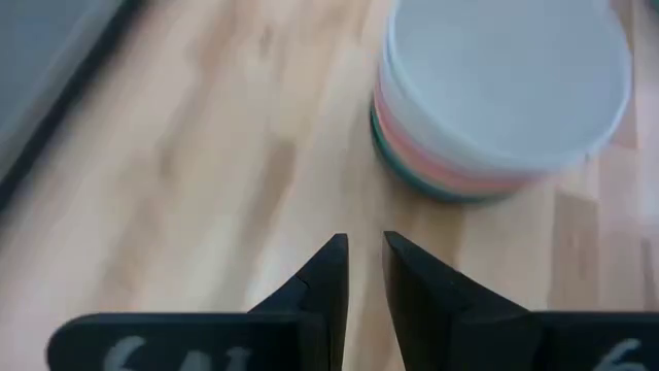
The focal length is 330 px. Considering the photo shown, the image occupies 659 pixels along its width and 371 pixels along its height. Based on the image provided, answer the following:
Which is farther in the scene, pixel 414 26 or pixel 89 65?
pixel 89 65

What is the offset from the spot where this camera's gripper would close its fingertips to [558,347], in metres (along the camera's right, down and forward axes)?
(0.014, -0.002, -0.074)

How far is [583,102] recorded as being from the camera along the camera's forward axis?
0.636ft

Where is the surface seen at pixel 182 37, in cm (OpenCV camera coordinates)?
(-17.6, -17.7, 38.8)

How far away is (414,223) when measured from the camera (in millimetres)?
329

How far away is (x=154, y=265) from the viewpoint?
0.30 metres

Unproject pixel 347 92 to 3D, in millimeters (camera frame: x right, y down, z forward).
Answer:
(17, -109, 377)

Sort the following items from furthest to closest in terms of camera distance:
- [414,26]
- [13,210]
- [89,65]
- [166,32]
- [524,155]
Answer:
[166,32] → [89,65] → [13,210] → [414,26] → [524,155]

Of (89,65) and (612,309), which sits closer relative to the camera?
(612,309)

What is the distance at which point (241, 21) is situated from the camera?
40.2 centimetres

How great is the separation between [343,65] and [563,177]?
274mm

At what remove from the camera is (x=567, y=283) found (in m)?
0.32

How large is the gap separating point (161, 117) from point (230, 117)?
0.236 feet

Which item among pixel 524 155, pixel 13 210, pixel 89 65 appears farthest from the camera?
pixel 89 65

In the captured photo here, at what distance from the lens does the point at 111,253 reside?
30.0 cm

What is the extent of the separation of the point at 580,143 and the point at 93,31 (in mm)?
475

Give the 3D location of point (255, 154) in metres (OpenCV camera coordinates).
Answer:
(-0.079, -0.036, 0.344)

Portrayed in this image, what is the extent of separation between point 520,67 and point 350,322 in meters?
0.23

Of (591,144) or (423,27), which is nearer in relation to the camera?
(591,144)

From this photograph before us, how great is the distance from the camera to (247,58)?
0.38 meters

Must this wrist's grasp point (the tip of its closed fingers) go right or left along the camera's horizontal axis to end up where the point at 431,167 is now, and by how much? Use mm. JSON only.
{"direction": "right", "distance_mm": 54}

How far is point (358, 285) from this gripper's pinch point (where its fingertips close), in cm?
20.8

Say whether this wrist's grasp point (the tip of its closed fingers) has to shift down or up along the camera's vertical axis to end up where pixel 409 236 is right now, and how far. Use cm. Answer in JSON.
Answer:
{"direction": "down", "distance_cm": 2.7}

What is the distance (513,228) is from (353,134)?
0.619 ft

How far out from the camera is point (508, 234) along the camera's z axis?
0.33m

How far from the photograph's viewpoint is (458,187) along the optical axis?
0.735 ft

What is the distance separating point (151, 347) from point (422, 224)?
31.4cm
